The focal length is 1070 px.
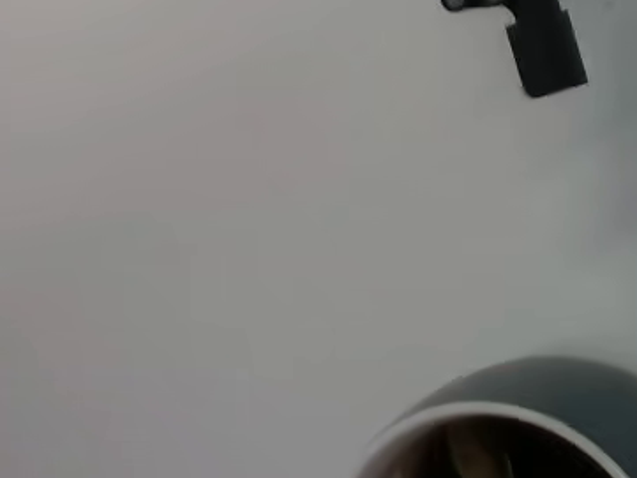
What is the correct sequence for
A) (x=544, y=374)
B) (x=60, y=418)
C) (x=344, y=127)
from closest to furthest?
1. (x=544, y=374)
2. (x=344, y=127)
3. (x=60, y=418)

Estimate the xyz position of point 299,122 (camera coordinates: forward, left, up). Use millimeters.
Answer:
(355, 6, 39)

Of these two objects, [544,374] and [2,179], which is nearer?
[544,374]

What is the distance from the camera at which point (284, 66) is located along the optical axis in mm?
359

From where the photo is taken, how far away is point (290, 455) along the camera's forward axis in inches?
13.83

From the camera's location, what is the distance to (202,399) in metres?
0.368

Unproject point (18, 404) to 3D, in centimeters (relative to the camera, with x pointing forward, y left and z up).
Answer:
(40.3, 11.1, -6.2)

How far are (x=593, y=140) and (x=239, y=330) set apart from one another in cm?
13.2

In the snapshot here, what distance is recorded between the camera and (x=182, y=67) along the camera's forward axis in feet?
1.238

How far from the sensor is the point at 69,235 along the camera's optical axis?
1.301 feet

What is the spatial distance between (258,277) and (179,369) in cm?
4.4

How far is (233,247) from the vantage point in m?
0.365

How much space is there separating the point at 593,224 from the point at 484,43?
2.57 inches

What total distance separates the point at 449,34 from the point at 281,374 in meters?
0.122

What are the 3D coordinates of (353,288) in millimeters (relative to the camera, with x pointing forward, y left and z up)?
(343, -11, -16)

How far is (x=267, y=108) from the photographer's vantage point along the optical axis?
36.1 cm

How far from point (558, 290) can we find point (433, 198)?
0.048 m

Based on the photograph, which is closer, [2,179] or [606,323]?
[606,323]

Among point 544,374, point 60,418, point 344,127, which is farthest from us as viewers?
point 60,418

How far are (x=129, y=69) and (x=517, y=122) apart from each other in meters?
0.146

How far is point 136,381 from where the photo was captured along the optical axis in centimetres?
38.0

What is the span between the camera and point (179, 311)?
373 mm

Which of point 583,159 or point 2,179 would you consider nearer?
point 583,159
